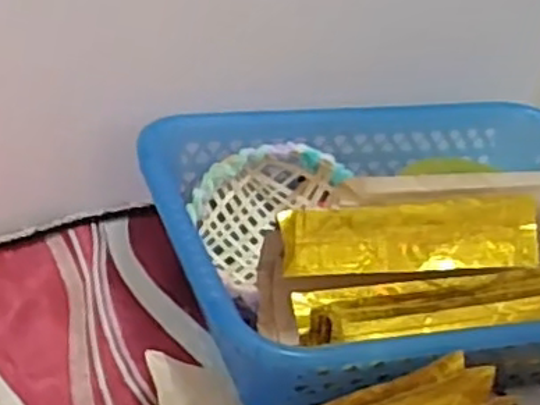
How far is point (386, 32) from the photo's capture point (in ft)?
2.14

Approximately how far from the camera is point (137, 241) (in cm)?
56.6

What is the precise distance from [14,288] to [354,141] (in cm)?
26.3

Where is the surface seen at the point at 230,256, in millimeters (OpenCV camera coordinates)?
(-27, 37, 552)

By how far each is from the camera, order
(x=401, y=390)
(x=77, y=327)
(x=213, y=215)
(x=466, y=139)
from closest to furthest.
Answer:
(x=401, y=390) → (x=77, y=327) → (x=213, y=215) → (x=466, y=139)

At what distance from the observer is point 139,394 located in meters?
0.45

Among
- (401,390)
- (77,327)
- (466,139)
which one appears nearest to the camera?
(401,390)

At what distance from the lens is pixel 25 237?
54.4 cm

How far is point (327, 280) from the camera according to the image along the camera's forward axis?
0.47 metres

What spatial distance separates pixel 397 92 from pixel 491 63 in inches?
2.89

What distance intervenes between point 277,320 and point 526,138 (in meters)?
0.27

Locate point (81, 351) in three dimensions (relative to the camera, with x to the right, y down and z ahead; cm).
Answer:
(-11.4, 8.9, 47.7)

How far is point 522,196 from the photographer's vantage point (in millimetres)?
492

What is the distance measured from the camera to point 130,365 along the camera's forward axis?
1.543 ft

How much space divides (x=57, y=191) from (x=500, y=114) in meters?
0.34

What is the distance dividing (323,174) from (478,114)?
5.51 inches

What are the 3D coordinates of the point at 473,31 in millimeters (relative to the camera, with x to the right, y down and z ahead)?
(149, -125, 653)

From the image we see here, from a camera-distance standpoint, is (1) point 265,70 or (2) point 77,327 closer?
(2) point 77,327

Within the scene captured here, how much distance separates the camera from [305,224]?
46.4cm

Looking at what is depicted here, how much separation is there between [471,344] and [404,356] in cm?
4.3

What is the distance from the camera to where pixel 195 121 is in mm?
558

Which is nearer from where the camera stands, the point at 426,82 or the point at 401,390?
the point at 401,390
